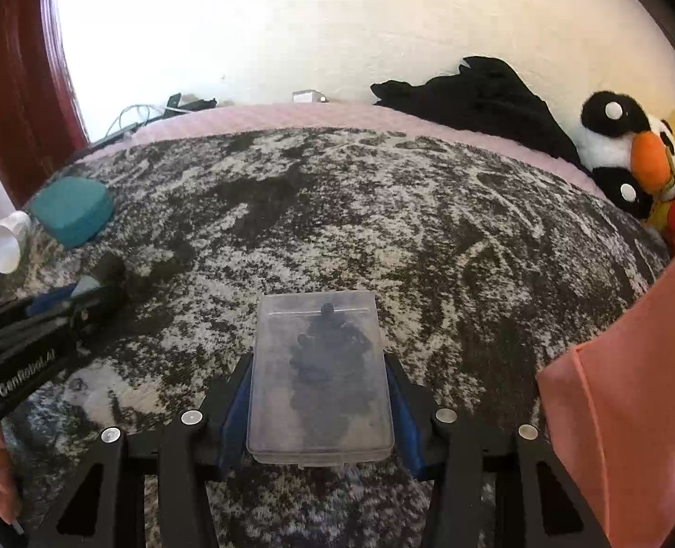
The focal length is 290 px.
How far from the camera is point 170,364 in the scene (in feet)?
0.382

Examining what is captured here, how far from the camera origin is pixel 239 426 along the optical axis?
76mm

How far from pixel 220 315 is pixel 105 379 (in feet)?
0.247

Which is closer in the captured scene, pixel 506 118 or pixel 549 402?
pixel 549 402

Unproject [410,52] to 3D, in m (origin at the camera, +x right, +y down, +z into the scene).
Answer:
(0.133, -0.386, 0.379)

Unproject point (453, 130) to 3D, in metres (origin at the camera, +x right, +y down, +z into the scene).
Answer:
(0.157, -0.192, 0.330)

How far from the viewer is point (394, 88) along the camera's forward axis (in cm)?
38.8

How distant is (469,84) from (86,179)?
528 millimetres

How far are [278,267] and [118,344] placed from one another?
102 millimetres

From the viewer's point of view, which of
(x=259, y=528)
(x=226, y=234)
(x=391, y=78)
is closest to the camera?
(x=259, y=528)

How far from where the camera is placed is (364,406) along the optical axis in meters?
0.090

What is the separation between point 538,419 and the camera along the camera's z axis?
10.3 cm

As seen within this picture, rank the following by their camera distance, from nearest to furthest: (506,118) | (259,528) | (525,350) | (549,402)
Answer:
1. (259,528)
2. (549,402)
3. (525,350)
4. (506,118)

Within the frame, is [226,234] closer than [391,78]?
Yes

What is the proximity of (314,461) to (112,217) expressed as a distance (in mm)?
249

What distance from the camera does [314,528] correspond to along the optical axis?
0.247 feet

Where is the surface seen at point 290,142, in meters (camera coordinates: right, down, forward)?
(-0.046, -0.133, 0.267)

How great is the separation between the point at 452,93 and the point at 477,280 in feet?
1.204

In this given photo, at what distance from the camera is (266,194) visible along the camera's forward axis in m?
0.205

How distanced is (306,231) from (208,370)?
10.2 cm

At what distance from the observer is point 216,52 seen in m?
0.396

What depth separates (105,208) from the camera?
181 mm
